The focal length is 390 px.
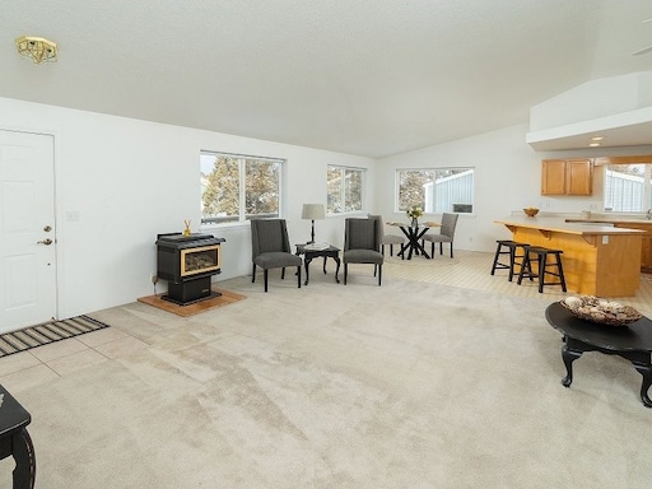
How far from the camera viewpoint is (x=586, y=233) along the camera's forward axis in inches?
202

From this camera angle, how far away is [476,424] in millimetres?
2326

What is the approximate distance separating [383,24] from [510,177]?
601cm

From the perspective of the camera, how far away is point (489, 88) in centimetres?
541

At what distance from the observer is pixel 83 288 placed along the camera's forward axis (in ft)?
13.8

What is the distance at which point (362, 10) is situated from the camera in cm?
309

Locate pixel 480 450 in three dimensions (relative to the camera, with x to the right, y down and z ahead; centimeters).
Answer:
(81, 108, 209)

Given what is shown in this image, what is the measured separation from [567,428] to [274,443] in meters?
1.68

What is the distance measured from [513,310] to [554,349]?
120 cm

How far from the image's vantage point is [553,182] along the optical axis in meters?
7.61

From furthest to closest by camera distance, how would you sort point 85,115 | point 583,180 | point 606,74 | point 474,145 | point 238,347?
point 474,145
point 583,180
point 606,74
point 85,115
point 238,347

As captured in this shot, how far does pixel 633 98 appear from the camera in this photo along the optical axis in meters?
5.46

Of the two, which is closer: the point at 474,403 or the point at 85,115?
the point at 474,403

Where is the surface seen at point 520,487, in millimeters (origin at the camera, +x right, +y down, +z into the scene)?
(887, 1111, 1828)

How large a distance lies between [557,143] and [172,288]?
6.54 metres

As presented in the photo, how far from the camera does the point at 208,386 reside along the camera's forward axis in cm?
270

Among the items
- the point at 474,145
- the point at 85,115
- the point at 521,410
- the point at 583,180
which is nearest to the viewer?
the point at 521,410

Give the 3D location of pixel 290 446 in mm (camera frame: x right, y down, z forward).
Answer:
(-189, 1074, 2090)

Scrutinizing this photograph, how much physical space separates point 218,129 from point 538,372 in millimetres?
4704

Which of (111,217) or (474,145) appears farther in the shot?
(474,145)

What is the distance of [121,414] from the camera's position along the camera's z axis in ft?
7.68

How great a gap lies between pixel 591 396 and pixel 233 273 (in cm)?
476

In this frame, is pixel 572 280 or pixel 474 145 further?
pixel 474 145
